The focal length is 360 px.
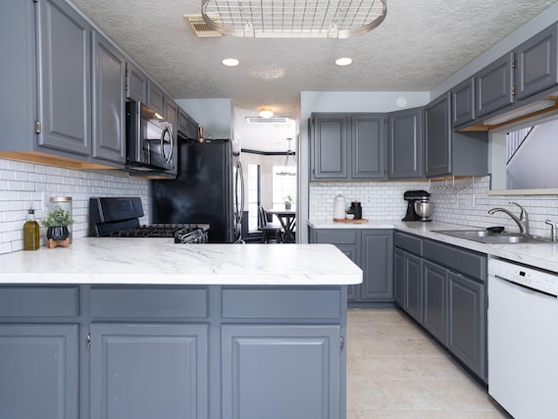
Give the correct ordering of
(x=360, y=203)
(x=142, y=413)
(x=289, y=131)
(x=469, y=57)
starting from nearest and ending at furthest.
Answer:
1. (x=142, y=413)
2. (x=469, y=57)
3. (x=360, y=203)
4. (x=289, y=131)

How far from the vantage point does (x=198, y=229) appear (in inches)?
114

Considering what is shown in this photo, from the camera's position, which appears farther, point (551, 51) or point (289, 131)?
point (289, 131)

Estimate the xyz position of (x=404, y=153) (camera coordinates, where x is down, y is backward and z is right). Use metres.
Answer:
(-0.60, -3.79, 1.34)

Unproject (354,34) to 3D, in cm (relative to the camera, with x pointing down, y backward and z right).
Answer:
(-78, -158, 34)

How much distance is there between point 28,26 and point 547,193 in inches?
117

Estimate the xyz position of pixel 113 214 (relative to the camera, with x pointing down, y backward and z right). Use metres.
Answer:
(0.04, -2.80, -1.30)

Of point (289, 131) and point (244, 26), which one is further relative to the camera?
point (289, 131)

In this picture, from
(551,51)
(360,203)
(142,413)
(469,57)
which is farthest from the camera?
(360,203)

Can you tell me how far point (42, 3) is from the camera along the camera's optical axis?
5.01 ft

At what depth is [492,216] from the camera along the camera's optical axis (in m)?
2.97

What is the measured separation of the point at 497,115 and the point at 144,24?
2.53 metres

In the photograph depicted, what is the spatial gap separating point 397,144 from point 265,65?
164cm

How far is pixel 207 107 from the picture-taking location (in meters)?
4.53

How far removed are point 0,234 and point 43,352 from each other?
2.42 ft

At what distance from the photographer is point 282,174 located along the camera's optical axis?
973 cm

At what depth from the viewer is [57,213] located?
2052 mm

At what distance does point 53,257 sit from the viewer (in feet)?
5.50

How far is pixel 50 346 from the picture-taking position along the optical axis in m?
1.42

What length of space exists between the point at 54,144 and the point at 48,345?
86 cm

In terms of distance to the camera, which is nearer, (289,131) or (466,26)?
(466,26)

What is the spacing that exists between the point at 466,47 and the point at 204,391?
3.17 meters

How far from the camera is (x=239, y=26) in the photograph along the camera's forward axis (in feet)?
6.25
